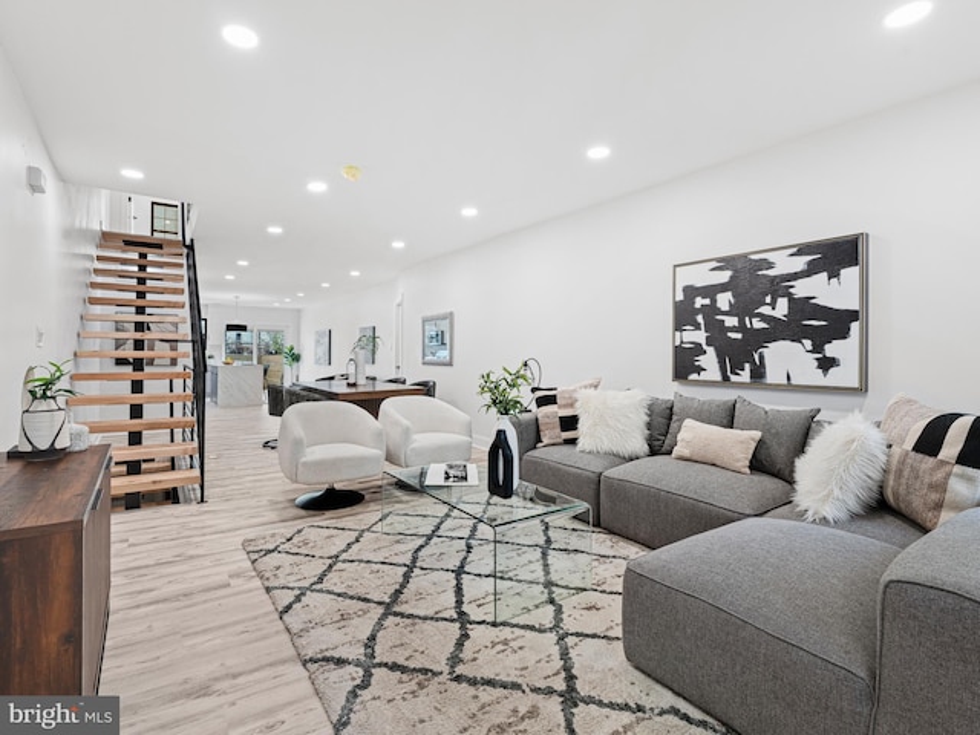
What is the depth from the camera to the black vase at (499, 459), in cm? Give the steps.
Edges: (501, 428), (500, 498)
Actual size across the view ≈ 37.4 cm
Size in pixels = √((501 - 500)² + (498 - 428)²) = 70 px
Focal length ≈ 500 px
Depth = focal length · actual size / size in pixels = 500 · 37.4 / 70 = 267.1 cm
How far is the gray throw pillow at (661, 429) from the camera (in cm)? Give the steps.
Edges: (661, 397), (656, 454)
Actual size across the view ≈ 40.3 cm
Size in pixels = √((661 - 656)² + (454 - 397)²) = 57 px
Depth = focal length · actual size / size in pixels = 500 · 40.3 / 57 = 353.5 cm
